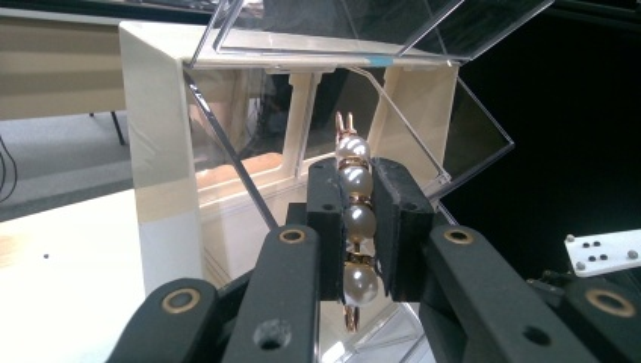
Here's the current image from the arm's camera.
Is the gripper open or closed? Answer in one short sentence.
The gripper is closed on an object.
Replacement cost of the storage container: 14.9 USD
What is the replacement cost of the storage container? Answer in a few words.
14.9 USD
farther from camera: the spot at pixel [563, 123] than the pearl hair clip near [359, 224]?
yes
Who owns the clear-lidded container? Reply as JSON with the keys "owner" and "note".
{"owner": null, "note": "The photo can't show who owns the container."}
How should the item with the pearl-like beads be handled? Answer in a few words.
Gently, without squeezing too hard.
